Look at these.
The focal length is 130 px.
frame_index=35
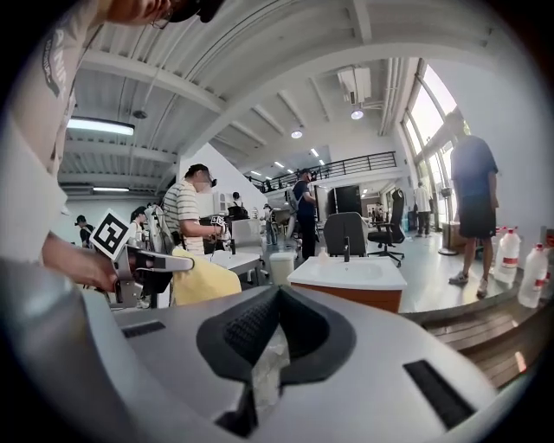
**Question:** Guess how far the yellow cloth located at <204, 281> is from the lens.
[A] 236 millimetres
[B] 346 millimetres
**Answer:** A

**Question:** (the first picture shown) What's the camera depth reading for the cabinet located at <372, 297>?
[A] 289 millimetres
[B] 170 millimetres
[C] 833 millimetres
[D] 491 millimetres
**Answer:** D

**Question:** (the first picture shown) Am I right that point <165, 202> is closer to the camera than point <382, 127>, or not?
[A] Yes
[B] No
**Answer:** A

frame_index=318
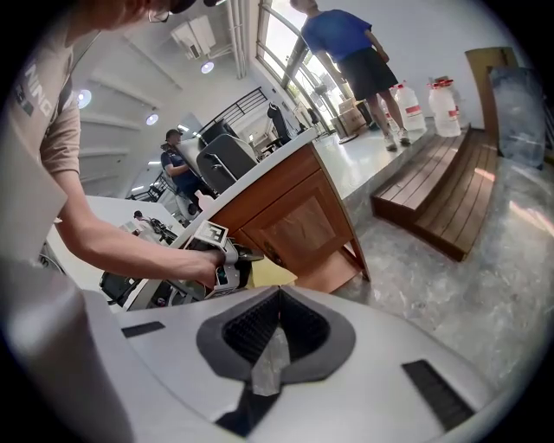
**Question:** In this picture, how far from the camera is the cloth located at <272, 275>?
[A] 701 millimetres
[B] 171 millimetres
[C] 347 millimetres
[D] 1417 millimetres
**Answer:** C

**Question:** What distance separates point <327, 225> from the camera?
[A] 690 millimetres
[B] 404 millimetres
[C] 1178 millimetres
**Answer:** B

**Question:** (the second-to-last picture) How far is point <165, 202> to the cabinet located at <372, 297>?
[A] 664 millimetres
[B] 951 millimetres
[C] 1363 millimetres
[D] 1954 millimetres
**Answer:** C

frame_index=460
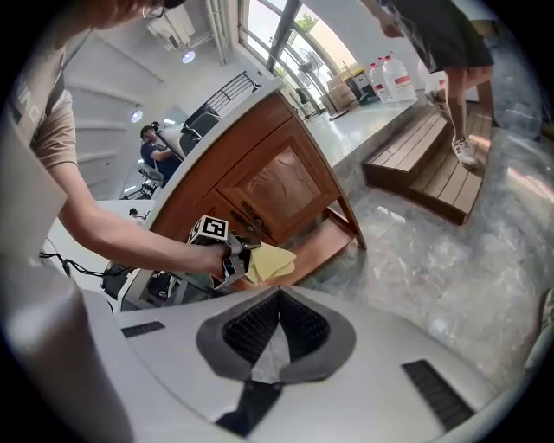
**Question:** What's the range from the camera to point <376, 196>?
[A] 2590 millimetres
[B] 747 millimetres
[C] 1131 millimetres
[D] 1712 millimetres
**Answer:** B

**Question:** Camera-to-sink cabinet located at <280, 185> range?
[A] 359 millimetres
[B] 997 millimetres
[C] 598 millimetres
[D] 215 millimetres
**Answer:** A

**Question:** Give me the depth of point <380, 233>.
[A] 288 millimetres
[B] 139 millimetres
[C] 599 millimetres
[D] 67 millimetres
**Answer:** C

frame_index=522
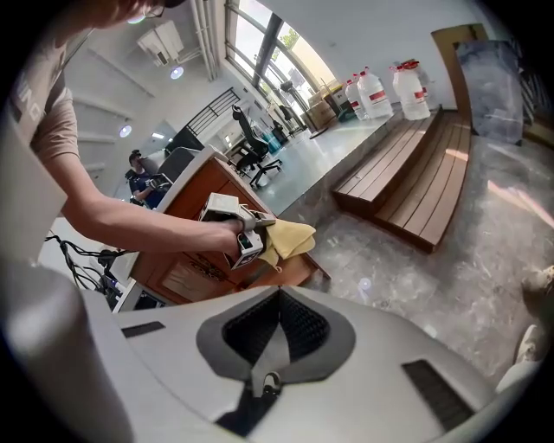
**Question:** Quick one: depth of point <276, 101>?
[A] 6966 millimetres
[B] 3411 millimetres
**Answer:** B

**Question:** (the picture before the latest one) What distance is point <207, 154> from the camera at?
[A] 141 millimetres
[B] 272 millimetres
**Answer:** B

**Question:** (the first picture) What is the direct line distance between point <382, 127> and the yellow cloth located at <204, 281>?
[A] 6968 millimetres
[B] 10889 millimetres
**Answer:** A

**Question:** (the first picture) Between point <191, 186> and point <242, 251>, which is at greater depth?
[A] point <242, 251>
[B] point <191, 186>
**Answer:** A

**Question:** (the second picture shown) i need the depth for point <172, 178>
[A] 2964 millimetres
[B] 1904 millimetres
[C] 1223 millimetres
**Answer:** C

